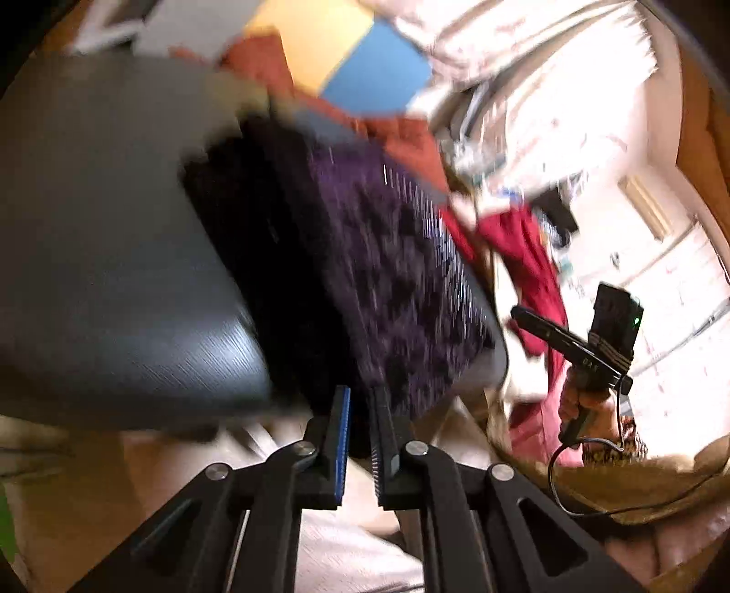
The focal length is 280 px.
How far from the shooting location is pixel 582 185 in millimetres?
1412

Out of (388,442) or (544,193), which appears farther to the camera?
(544,193)

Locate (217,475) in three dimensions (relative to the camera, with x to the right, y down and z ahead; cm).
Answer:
(-4.0, 4.5, 6.3)

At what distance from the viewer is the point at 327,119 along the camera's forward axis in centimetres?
46.0

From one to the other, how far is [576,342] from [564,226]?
8.790 feet

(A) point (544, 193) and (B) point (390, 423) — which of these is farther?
(A) point (544, 193)

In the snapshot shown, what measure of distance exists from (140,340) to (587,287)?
11.186 feet

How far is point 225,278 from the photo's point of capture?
160 millimetres

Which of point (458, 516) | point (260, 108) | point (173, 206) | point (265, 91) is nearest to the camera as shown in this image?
point (458, 516)

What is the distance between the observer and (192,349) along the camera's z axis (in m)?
0.128

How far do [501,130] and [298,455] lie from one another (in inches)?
68.46

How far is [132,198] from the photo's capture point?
13.3cm

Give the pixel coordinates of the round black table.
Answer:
[114, 251]

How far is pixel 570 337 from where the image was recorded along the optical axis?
0.754 ft

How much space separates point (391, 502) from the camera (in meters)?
0.065

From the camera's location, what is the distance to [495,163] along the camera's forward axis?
1272mm

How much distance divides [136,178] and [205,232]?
0.264 feet

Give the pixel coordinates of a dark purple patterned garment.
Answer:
(388, 274)

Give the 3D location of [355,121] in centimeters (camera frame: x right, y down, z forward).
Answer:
(-1.0, -46.5, 54.5)
